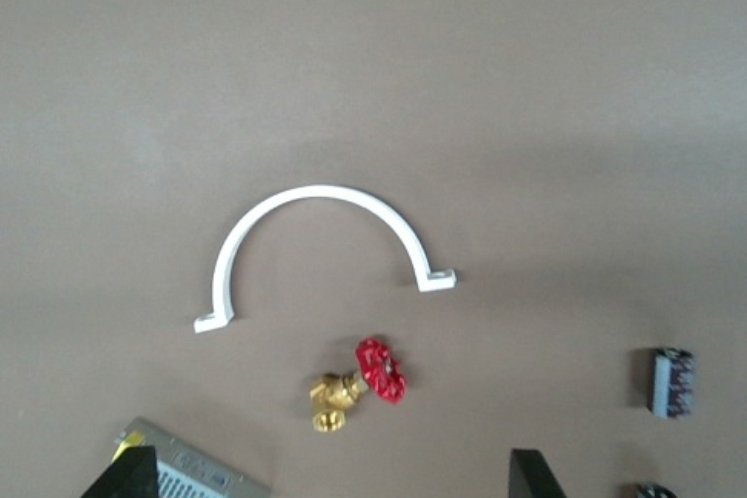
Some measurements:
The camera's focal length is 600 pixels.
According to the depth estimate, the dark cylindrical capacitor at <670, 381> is 0.436 meters from the camera.
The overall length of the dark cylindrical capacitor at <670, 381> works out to 0.051 meters.
